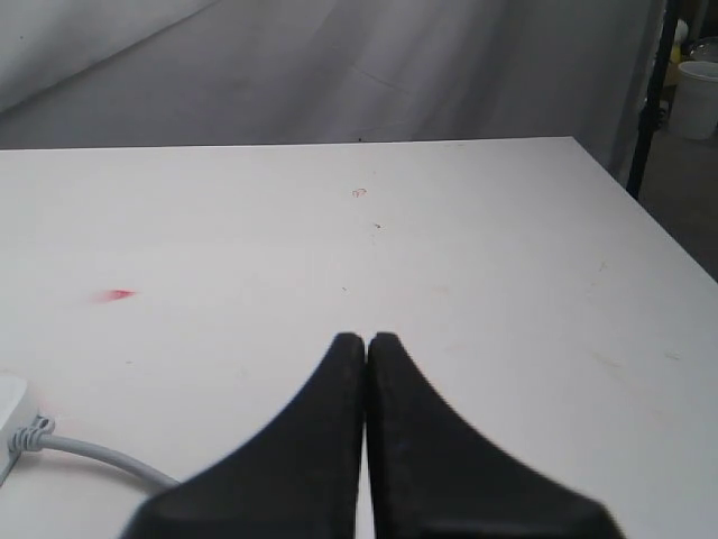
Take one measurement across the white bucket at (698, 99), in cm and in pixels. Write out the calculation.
True size ~ 37.5 cm
Opposite edges: (693, 61), (693, 139)
Size in pixels = 139 - 61 = 78 px
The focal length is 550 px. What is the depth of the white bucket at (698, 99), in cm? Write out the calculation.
Depth = focal length * true size / size in pixels = 550 * 37.5 / 78 = 264.4 cm
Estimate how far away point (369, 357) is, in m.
0.103
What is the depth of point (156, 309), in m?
0.413
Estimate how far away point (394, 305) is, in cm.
41.8
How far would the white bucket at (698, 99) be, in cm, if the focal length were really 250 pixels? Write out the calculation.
Depth = focal length * true size / size in pixels = 250 * 37.5 / 78 = 120.2 cm
